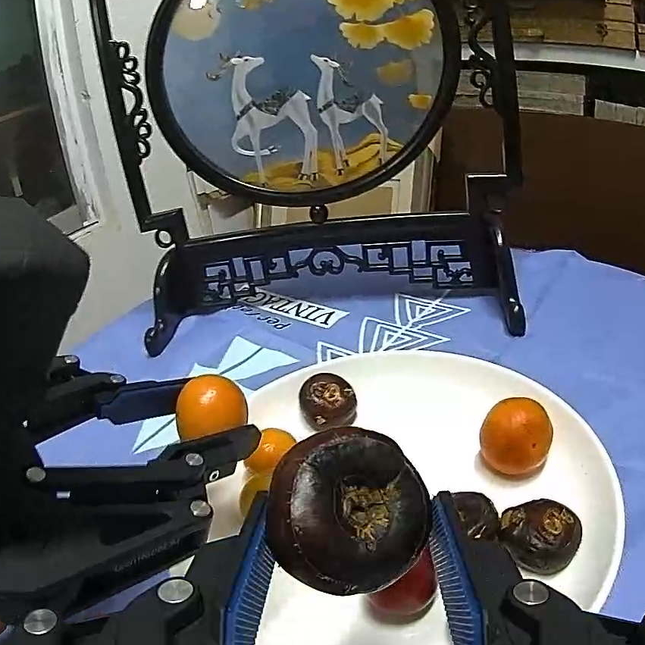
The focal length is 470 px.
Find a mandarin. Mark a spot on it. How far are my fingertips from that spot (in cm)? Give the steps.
Where the fingertips would meet: at (359, 514), depth ≈ 12.9 cm
Mandarin: at (514, 436), depth ≈ 25.3 cm
Forward = object depth - fingertip depth = 25.3 - 12.9 = 12.4 cm
Right of the fingertips ≈ 8.9 cm
Down from the fingertips ≈ -0.8 cm
Distance = √(forward² + right² + down²) = √(12.4² + 8.9² + (-0.8)²) = 15.3 cm
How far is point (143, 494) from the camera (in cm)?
14.6
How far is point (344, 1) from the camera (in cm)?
31.2
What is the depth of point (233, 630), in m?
0.07
